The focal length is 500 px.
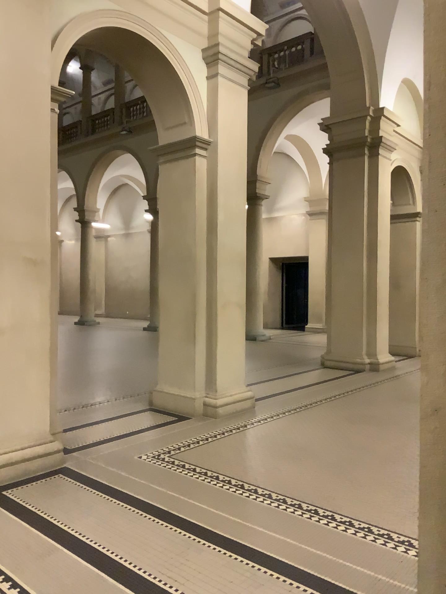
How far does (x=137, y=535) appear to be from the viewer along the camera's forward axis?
2.94 metres

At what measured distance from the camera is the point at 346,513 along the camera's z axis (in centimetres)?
322

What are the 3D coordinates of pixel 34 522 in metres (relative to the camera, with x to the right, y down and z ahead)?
(-1.17, 1.45, 3.11)

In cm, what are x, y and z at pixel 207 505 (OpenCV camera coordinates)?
(-10, 145, 334)

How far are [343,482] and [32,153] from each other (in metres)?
3.53

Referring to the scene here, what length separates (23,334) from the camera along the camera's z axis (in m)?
3.92

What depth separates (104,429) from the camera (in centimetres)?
495

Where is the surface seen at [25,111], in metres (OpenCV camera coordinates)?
(-1.56, -1.42, 3.93)

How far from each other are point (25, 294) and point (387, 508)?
308cm

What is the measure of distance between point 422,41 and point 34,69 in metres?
3.37

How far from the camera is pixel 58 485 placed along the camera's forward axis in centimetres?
365

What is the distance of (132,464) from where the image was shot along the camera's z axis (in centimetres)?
409

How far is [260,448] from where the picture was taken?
4496 millimetres

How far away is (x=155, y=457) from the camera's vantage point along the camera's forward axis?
14.0ft

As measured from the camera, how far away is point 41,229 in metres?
3.98

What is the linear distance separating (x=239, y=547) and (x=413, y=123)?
2.39m
